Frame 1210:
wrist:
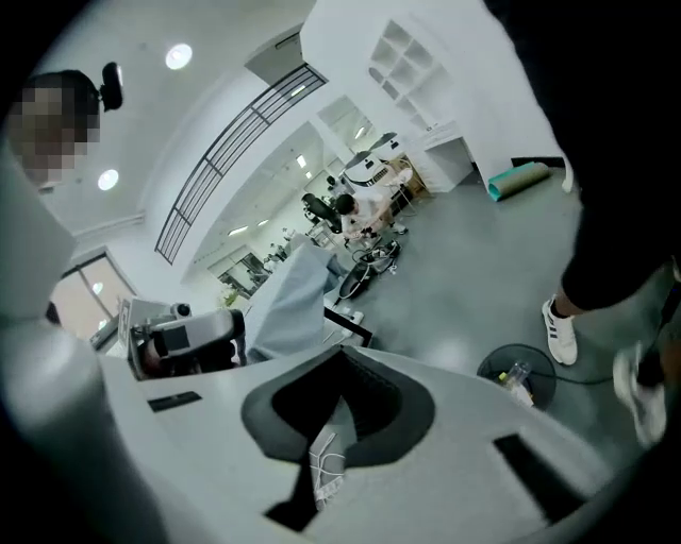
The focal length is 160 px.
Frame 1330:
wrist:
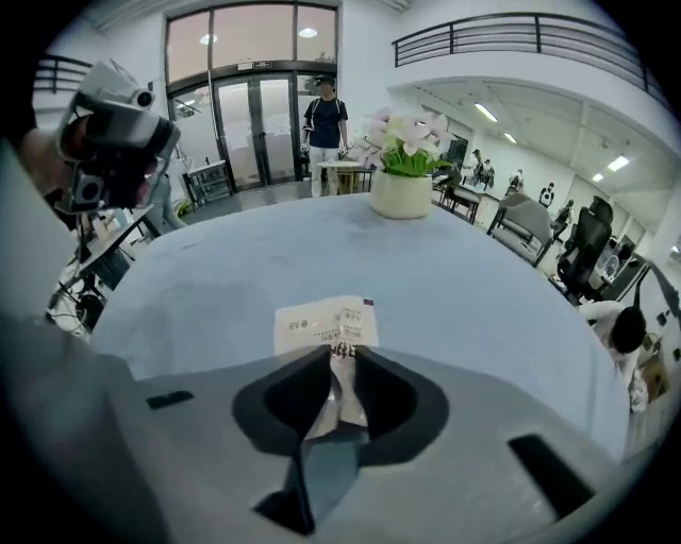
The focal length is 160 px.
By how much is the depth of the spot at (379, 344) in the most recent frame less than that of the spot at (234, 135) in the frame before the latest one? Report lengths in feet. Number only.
7.6

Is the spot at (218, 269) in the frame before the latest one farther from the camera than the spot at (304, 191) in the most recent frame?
Yes.

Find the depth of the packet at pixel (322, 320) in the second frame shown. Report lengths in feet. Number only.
0.4

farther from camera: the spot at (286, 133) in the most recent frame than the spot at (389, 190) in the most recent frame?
Yes.

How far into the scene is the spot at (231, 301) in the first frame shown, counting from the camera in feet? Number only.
2.8

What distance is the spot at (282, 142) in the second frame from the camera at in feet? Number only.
9.4

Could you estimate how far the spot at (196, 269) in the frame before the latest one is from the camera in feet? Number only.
13.4

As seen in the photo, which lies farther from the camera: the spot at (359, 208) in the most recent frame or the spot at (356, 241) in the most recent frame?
spot at (359, 208) in the most recent frame

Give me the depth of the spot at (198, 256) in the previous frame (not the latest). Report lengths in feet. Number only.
11.9

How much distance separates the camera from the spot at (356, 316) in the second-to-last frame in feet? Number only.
4.3

